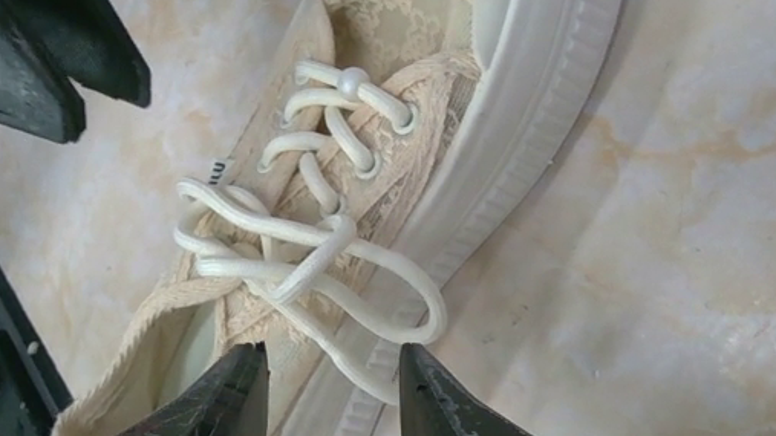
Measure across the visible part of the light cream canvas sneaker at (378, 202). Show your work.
Physical size ~ 8.2 cm
Endpoints: (251, 122), (466, 257)
Size in pixels = sqrt((466 - 251)**2 + (257 - 122)**2) = 254 px
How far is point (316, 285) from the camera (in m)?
0.18
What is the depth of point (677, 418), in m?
0.17
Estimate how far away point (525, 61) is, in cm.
17.3
